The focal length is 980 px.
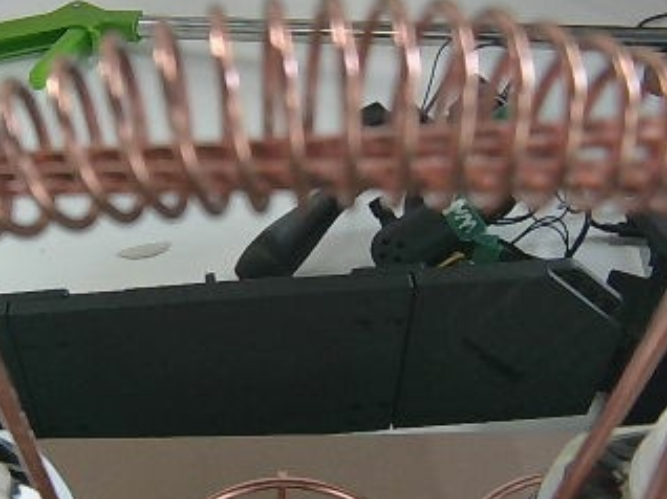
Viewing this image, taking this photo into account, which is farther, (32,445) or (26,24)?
(26,24)

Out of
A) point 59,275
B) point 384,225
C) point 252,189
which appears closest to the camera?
point 252,189

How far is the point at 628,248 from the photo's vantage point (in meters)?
0.653

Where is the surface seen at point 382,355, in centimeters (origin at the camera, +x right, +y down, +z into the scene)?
(2.4, 5.2, 48.0)

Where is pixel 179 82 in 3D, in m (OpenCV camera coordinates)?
(-0.017, -0.019, 0.108)

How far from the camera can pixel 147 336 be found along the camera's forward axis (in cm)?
44.8

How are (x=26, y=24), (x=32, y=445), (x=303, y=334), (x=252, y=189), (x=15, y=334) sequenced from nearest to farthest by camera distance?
(x=252, y=189)
(x=32, y=445)
(x=15, y=334)
(x=303, y=334)
(x=26, y=24)

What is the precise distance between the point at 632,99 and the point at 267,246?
51.6 centimetres

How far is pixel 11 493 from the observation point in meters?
0.216

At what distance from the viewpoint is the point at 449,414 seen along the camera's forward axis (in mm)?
516

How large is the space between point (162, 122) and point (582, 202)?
67.2 centimetres

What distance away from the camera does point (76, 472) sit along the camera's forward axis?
0.423 m

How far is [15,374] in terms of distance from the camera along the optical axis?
45.3cm

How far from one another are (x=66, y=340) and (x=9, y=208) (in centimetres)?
36.1

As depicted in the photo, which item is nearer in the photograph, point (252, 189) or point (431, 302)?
point (252, 189)

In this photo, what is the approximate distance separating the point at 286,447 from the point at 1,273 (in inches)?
11.57

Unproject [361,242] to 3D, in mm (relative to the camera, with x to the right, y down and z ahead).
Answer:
(19, -5, 667)

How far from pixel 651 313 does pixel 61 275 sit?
0.364 m

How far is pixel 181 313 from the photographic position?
0.441m

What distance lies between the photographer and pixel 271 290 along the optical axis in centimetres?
44.5

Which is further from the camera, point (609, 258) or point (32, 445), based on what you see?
point (609, 258)

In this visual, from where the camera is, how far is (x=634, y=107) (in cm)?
9.9

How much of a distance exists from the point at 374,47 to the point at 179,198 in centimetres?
73.7
